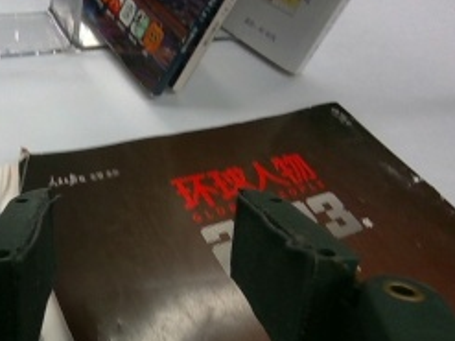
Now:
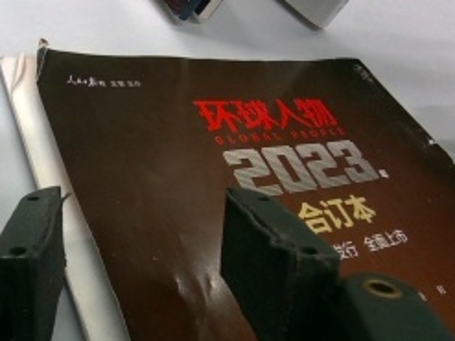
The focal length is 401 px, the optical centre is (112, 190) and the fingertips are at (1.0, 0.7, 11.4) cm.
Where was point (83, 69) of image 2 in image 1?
[63, 167]
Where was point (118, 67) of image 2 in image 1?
[97, 158]
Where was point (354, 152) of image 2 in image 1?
[335, 204]
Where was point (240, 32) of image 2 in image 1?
[215, 94]
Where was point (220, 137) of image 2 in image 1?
[197, 214]
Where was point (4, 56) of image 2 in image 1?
out of view
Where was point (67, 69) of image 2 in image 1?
[48, 171]
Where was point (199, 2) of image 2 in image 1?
[172, 75]
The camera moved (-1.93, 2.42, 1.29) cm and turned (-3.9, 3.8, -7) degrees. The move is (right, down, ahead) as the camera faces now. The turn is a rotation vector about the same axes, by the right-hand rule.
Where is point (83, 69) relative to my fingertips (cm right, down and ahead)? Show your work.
In image 1: (63, 167)
Lens distortion: small
Corrected for the turn = (63, 167) rotated by (3.9, -3.8, 7) degrees = (40, 132)
Disparity in y = 132 - 69 = 63 px
Pixels from centre = 132 - 190 = -58 px
Depth = (focal length * move down - pixels from centre * move ahead) / disparity = (401 * 2.42 - (-58) * 1.29) / 63 = (970.42 - (-74.82)) / 63 = 1045.24 / 63 = 16.6 cm
Right of the camera = (x - centre x) * depth / focal length = (83 - 112) * 16.6 / 401 = -1.2 cm
Down from the camera = (y - centre y) * depth / focal length = (69 - 190) * 16.6 / 401 = -5.0 cm
From the fingertips = (right, down, depth) - fingertips = (-1.2, -5.0, 16.6) - (1.0, 0.7, 11.4) = (-2.2, -5.7, 5.2) cm
Between the fingers? no
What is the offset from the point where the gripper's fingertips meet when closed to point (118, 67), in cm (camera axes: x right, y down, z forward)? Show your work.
In image 1: (97, 158)
Lens distortion: small
Corrected for the turn = (97, 158) rotated by (3.9, -3.8, 7) degrees = (76, 127)
Disparity in y = 127 - 67 = 60 px
Pixels from centre = 127 - 190 = -63 px
Depth = (focal length * move down - pixels from centre * move ahead) / disparity = (401 * 2.42 - (-63) * 1.29) / 60 = (970.42 - (-81.27)) / 60 = 1051.69 / 60 = 17.5 cm
Right of the camera = (x - centre x) * depth / focal length = (118 - 112) * 17.5 / 401 = 0.3 cm
Down from the camera = (y - centre y) * depth / focal length = (67 - 190) * 17.5 / 401 = -5.4 cm
From the fingertips = (right, down, depth) - fingertips = (0.3, -5.4, 17.5) - (1.0, 0.7, 11.4) = (-0.7, -6.1, 6.1) cm
Between the fingers? no
